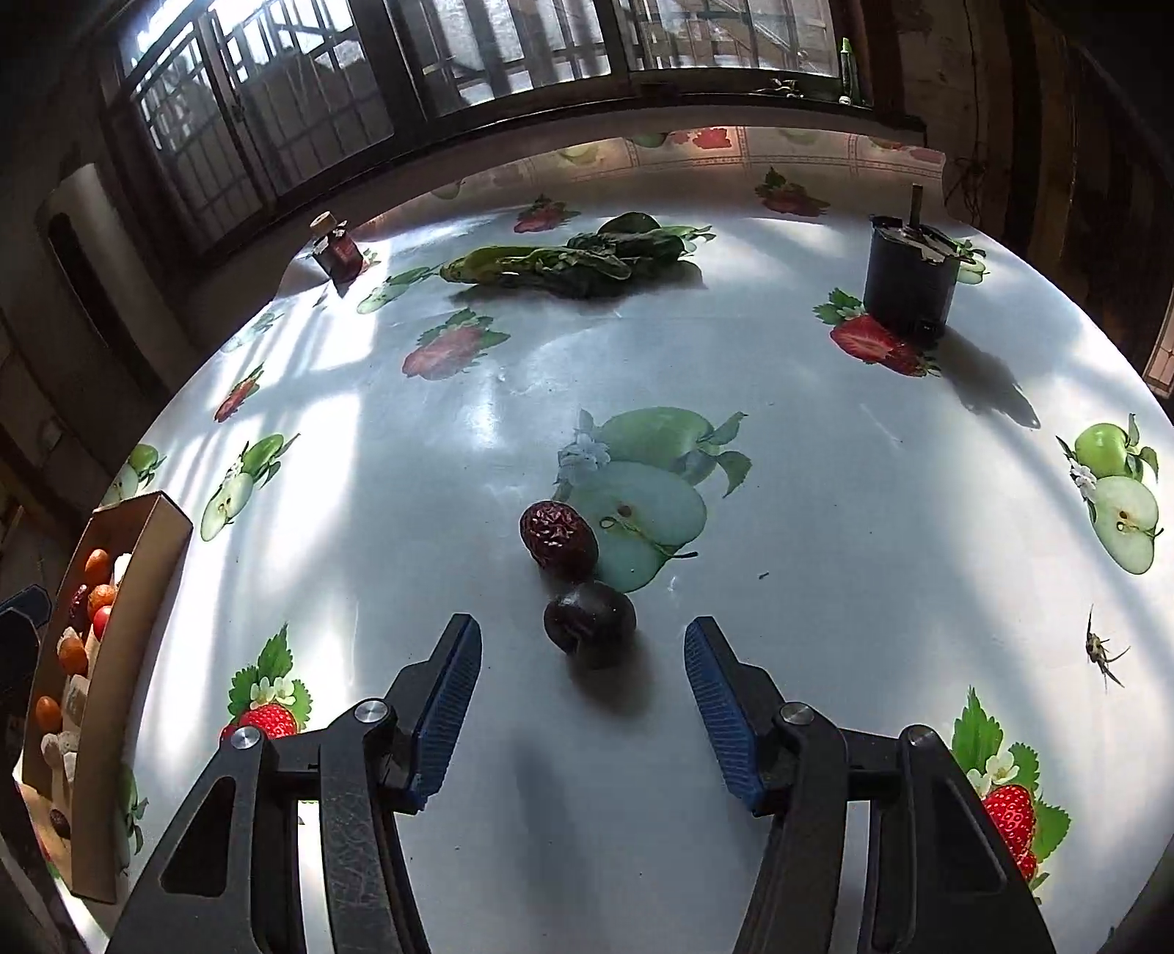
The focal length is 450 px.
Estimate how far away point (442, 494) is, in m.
0.19
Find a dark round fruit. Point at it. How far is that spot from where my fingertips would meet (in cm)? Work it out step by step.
Where the fingertips would meet: pixel (583, 630), depth ≈ 12.9 cm
Dark round fruit: pixel (588, 621), depth ≈ 12.3 cm
Ahead = object depth − fingertip depth = 12.3 − 12.9 = -0.6 cm
Right of the fingertips ≈ 0.1 cm
Down from the fingertips ≈ -0.5 cm
Straight-line distance = √(ahead² + right² + down²) = √((-0.6)² + 0.1² + (-0.5)²) = 0.8 cm
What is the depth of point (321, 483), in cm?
21.6
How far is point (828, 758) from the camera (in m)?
0.06
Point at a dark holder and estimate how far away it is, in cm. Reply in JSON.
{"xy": [907, 289], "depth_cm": 17.8}
